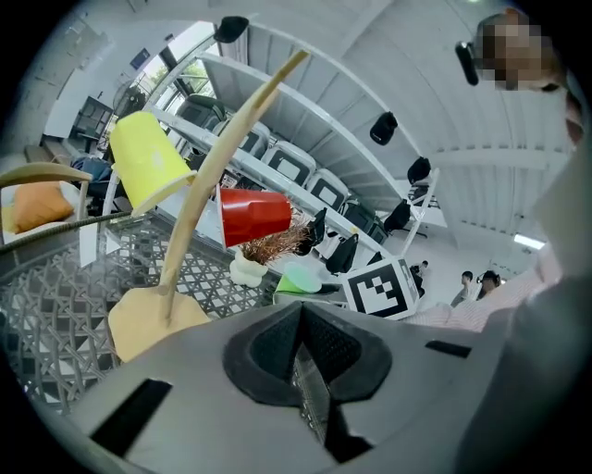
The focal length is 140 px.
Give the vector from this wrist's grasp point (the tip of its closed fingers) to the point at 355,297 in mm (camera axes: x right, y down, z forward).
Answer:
(54, 16, 28)

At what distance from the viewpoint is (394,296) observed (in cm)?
11.9

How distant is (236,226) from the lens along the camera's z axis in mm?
119

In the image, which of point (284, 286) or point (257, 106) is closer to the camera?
point (257, 106)

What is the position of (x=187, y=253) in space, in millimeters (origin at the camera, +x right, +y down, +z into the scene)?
(-330, 56, 348)

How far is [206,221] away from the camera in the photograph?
64.9cm

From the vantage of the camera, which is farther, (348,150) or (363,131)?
(363,131)

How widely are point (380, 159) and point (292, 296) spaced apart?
155.0cm

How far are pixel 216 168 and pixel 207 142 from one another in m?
0.62

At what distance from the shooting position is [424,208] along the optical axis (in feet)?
3.07

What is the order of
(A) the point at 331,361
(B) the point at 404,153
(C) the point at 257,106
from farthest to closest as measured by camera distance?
(B) the point at 404,153 > (C) the point at 257,106 > (A) the point at 331,361

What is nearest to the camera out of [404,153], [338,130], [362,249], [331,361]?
[331,361]

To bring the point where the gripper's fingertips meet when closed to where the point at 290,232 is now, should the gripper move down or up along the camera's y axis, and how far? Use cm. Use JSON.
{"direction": "up", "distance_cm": 5.7}

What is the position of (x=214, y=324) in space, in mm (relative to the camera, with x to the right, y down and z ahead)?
(-49, 52, 65)

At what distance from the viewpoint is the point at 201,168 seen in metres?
0.11

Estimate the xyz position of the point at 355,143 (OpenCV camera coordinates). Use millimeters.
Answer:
(316, -505, 672)

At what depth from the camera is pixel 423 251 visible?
3267 millimetres

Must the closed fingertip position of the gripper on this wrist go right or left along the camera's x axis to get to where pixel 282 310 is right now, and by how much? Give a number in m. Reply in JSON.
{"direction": "left", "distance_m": 0.019}

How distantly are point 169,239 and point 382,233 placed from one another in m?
1.36

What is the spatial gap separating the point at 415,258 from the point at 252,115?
4811 mm

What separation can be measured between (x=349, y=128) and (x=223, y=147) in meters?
1.40

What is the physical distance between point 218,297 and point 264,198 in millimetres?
278

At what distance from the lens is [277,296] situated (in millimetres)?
202

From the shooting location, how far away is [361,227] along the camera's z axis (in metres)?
0.98

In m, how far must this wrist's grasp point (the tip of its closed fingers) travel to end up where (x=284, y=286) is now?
0.12

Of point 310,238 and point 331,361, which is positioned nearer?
point 331,361

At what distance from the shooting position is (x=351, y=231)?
0.78 meters
